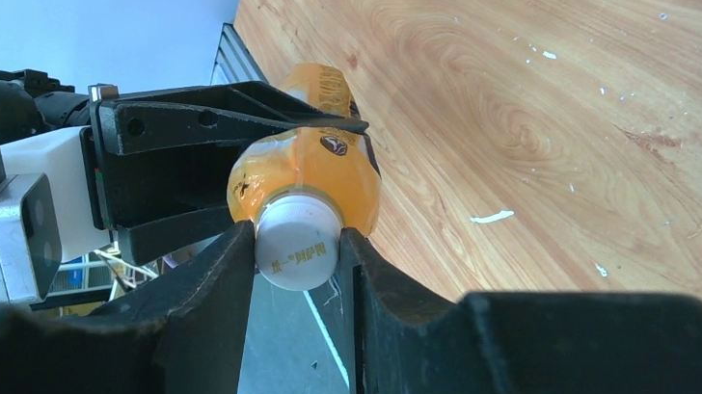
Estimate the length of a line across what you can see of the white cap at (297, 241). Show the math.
Actual span: about 3.2 cm
Opposite edges: (292, 289), (302, 196)
Span in the image = sqrt((302 - 292)^2 + (289 - 196)^2) = 94 px
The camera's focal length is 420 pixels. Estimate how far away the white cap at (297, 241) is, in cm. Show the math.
Depth = focal length * actual span / span in the image = 420 * 3.2 / 94 = 14.3 cm
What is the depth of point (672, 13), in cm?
19.3
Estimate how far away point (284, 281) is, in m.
0.142
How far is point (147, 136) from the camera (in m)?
0.178
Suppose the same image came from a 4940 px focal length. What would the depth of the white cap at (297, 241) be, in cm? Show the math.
Depth = focal length * actual span / span in the image = 4940 * 3.2 / 94 = 168.2 cm
